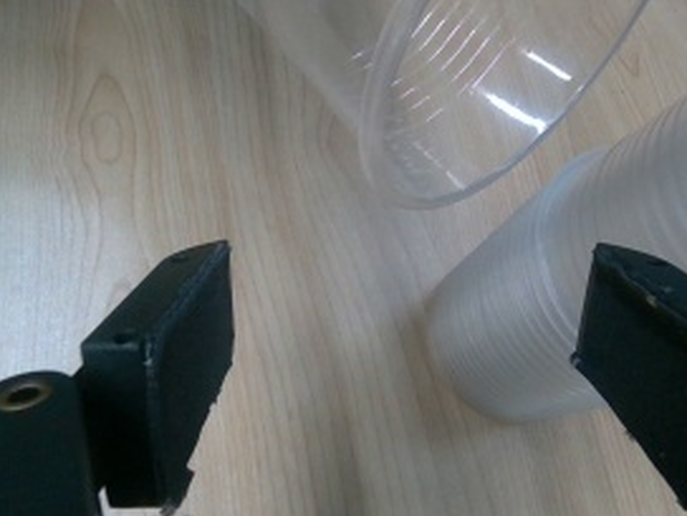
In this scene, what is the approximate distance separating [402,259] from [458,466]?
86mm

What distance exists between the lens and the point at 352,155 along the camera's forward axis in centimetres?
25.1

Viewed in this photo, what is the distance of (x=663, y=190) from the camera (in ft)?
0.365

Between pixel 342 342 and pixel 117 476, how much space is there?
0.151 meters

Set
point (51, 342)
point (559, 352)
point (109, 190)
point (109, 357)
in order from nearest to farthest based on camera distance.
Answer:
point (109, 357) < point (559, 352) < point (51, 342) < point (109, 190)

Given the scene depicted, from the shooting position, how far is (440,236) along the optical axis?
24.5 cm

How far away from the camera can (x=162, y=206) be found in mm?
226

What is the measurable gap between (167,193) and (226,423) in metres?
0.096

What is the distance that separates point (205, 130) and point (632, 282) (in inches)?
7.89

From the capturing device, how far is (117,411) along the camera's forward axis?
6.9 centimetres

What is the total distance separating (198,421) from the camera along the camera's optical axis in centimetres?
8.4

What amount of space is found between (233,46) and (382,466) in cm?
19.8

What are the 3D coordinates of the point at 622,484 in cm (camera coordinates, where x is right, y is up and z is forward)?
(11.3, -9.2, 22.0)

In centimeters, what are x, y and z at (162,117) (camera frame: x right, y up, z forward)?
(-7.9, 6.1, 24.0)

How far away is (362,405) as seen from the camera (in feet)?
0.695

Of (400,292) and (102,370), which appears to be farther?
(400,292)

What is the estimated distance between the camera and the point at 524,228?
15.9cm

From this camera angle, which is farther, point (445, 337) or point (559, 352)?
point (445, 337)

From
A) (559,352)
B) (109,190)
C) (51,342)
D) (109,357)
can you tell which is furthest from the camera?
(109,190)

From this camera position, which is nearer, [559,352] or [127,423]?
[127,423]

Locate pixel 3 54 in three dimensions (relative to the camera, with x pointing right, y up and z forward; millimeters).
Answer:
(-146, 88, 237)

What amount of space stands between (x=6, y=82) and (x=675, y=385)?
0.862 ft

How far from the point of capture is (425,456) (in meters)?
0.209
